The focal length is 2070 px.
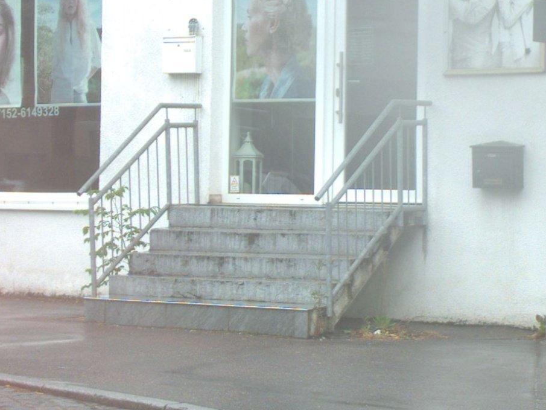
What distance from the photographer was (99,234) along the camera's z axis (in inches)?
743

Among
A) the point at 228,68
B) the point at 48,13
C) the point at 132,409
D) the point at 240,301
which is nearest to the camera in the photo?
the point at 132,409

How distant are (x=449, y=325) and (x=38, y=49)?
5194 mm

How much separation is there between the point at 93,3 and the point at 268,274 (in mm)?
4092

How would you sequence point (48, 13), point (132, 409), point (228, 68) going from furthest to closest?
point (48, 13) → point (228, 68) → point (132, 409)

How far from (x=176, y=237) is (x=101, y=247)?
5.78ft

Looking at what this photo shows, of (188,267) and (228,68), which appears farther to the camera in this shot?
(228,68)

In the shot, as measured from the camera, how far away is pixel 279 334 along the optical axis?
51.3ft

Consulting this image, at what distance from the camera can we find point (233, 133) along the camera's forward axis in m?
18.1

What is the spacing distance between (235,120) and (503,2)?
283cm

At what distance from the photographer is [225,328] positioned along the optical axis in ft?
52.3

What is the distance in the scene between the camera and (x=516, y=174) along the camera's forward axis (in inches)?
643

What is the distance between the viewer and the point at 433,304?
665 inches

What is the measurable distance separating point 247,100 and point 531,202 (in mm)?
3047

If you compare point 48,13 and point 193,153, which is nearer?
point 193,153

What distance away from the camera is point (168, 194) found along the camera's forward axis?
18379 millimetres

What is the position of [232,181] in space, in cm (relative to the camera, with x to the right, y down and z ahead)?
(-36, -21, 1815)

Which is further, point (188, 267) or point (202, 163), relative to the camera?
point (202, 163)

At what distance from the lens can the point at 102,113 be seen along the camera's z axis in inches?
736

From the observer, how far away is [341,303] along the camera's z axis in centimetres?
1570

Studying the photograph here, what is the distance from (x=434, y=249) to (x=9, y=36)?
5.20 m

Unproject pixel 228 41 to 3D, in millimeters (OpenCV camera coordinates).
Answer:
(-388, -1421, 18077)

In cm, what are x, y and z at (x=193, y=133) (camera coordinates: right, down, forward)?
(-70, -63, 1824)
